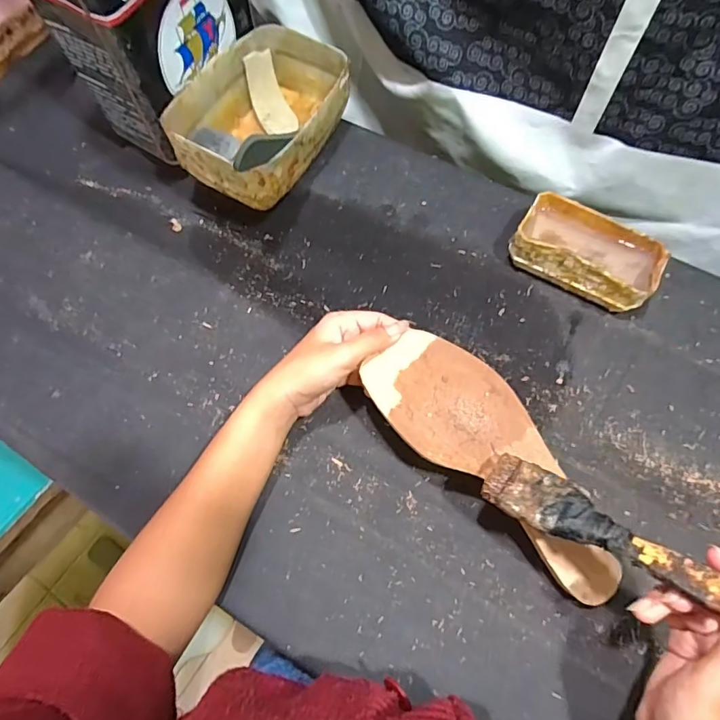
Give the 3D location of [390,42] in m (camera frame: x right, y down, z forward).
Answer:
(0.039, -0.413, 0.622)

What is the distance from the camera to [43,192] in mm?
515

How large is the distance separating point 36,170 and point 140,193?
4.28 inches

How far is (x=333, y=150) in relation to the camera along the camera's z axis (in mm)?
519

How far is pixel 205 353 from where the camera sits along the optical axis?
0.429 m

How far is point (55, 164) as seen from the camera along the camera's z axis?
0.541 meters

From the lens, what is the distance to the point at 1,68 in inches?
22.50

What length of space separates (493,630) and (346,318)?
9.89 inches

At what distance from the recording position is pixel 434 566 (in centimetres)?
35.9

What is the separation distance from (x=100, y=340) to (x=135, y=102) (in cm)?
22.8

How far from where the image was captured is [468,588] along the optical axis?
35.3 centimetres

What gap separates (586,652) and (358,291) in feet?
1.169

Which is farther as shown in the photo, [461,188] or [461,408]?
[461,188]

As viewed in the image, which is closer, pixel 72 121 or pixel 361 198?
pixel 361 198

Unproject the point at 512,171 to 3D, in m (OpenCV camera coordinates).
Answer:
(0.214, -0.264, 0.669)

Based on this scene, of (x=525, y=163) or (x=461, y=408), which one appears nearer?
(x=461, y=408)

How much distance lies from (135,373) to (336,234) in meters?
0.238

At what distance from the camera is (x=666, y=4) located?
0.455m

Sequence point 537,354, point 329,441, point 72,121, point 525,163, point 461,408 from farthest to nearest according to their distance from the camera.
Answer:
1. point 525,163
2. point 72,121
3. point 537,354
4. point 329,441
5. point 461,408

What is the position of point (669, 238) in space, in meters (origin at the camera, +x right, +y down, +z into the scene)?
(0.438, -0.171, 0.677)

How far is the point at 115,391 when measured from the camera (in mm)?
418

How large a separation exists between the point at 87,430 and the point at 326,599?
24.0 cm

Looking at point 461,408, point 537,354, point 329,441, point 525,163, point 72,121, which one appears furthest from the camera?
point 525,163
